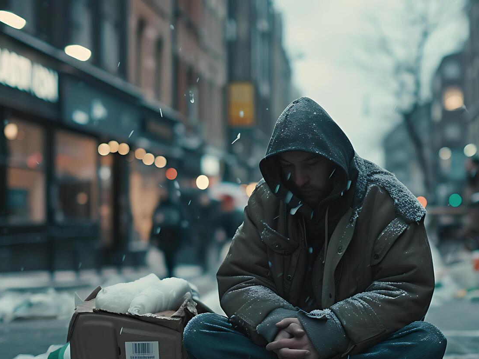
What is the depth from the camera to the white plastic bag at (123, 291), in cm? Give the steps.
Edges: (95, 300), (159, 280)
Real size across the line of sight ≈ 37.4 cm
Size in the image = sqrt((159 - 95)^2 + (300 - 280)^2) = 67 px
Focal length ≈ 690 px
Distance = focal length * real size / size in the image = 690 * 37.4 / 67 = 385.2 cm
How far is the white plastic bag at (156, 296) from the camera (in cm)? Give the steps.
Edges: (131, 301), (191, 291)
Real size across the line of sight ≈ 34.6 cm
Size in the image = sqrt((191 - 131)^2 + (301 - 291)^2) = 61 px
Distance = focal length * real size / size in the image = 690 * 34.6 / 61 = 391.4 cm
